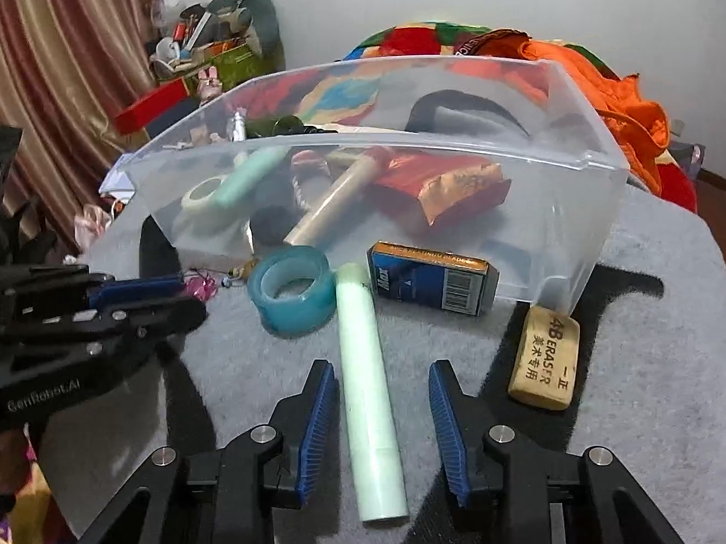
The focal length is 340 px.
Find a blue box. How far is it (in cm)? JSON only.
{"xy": [431, 279], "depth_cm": 13.4}
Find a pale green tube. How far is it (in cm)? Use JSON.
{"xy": [368, 390], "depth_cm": 11.1}
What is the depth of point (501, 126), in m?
0.22
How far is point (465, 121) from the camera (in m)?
0.23
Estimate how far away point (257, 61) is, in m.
1.42
